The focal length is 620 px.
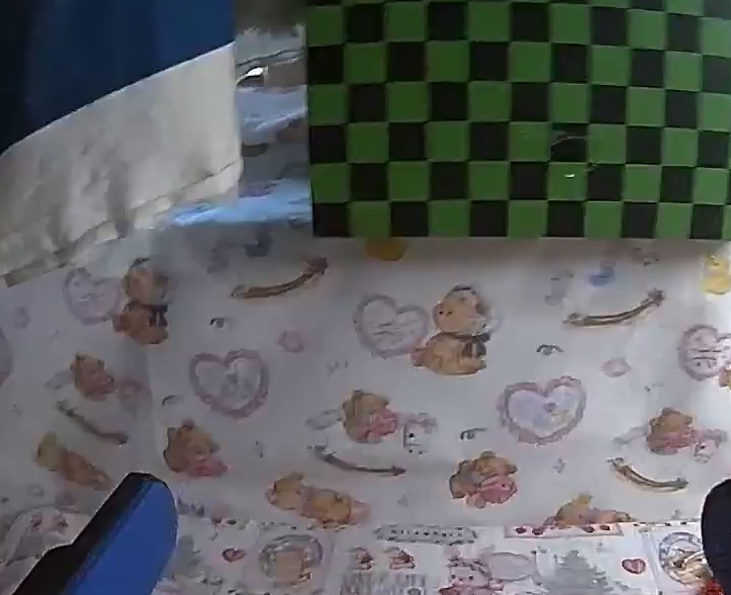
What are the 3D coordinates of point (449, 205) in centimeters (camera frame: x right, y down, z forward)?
(2.8, -3.1, 20.4)

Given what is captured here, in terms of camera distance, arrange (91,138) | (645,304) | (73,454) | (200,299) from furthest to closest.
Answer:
(73,454)
(200,299)
(645,304)
(91,138)

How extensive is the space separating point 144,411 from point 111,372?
0.023 meters

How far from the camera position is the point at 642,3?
171 mm

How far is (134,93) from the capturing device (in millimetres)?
180

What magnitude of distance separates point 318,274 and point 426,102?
0.264 feet

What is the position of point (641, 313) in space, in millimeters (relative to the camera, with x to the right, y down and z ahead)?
(109, 6, 228)

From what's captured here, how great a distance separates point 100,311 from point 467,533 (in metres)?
0.190

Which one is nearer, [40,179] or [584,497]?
[40,179]

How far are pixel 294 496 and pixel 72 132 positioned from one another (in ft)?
0.601

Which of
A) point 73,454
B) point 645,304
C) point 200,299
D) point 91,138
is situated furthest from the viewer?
point 73,454

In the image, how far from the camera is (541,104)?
0.188 m

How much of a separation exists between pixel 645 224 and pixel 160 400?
0.214 metres

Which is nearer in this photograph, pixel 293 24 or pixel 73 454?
pixel 293 24

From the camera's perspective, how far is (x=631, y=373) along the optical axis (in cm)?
23.9

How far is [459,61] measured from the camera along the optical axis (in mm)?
186

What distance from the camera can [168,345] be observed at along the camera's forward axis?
0.847 ft

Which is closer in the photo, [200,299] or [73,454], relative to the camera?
[200,299]

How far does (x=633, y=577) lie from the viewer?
0.732ft

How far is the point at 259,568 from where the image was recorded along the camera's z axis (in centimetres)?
24.9

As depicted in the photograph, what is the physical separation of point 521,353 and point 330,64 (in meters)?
0.132

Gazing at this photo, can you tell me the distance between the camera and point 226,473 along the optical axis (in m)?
0.275

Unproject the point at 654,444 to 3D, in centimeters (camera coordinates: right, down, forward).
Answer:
(12.7, 6.6, 24.9)
